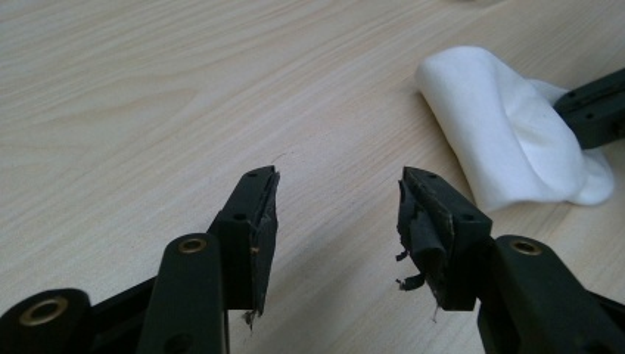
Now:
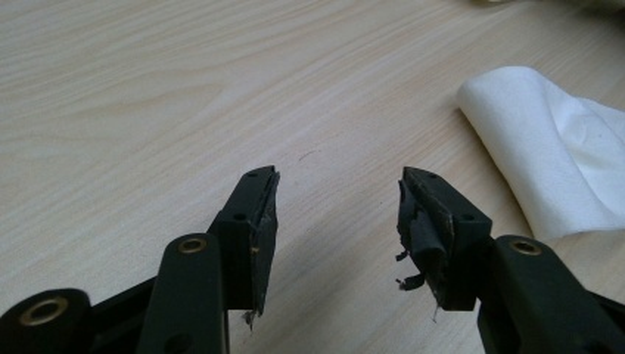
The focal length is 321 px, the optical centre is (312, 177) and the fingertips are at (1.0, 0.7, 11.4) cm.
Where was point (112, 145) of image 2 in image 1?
[83, 152]
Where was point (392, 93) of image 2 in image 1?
[368, 93]
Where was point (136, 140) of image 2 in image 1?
[108, 147]
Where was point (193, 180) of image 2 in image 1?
[166, 185]
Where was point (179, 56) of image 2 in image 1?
[153, 62]
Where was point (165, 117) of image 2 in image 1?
[138, 123]
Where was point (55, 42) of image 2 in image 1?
[27, 51]
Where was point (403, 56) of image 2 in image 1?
[378, 55]
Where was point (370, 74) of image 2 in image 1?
[345, 74]
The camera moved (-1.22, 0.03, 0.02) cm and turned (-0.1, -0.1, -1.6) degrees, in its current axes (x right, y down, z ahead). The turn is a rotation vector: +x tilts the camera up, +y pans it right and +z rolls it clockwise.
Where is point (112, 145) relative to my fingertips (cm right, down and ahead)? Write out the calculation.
In image 1: (83, 152)
Lens distortion: small
Corrected for the turn = (83, 152) rotated by (0.1, 0.1, 1.6) degrees = (85, 145)
Shift in x = 85 - 112 = -27 px
Pixels from centre = 85 - 312 = -227 px
Depth = (focal length * move right - pixels from centre * move ahead) / shift = (321 * (-1.22) - (-227) * 0.02) / (-27) = (-391.62 - (-4.54)) / (-27) = -387.08 / (-27) = 14.3 cm
Right of the camera = (x - centre x) * depth / focal length = (112 - 312) * 14.3 / 321 = -8.9 cm
Down from the camera = (y - centre y) * depth / focal length = (145 - 177) * 14.3 / 321 = -1.4 cm
From the fingertips = (right, down, depth) - fingertips = (-8.9, -1.4, 14.3) - (1.0, 0.7, 11.4) = (-9.9, -2.1, 2.9) cm
Between the fingers? no
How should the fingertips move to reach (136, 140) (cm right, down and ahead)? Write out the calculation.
In image 1: (108, 147)
Lens distortion: small
Corrected for the turn = (108, 147) rotated by (0.1, 0.1, 1.6) degrees = (110, 141)
Shift in x = 110 - 136 = -26 px
Pixels from centre = 110 - 312 = -202 px
Depth = (focal length * move right - pixels from centre * move ahead) / shift = (321 * (-1.22) - (-202) * 0.02) / (-26) = (-391.62 - (-4.04)) / (-26) = -387.58 / (-26) = 14.9 cm
Right of the camera = (x - centre x) * depth / focal length = (136 - 312) * 14.9 / 321 = -8.2 cm
Down from the camera = (y - centre y) * depth / focal length = (140 - 177) * 14.9 / 321 = -1.7 cm
From the fingertips = (right, down, depth) - fingertips = (-8.2, -1.7, 14.9) - (1.0, 0.7, 11.4) = (-9.2, -2.4, 3.5) cm
Between the fingers? no
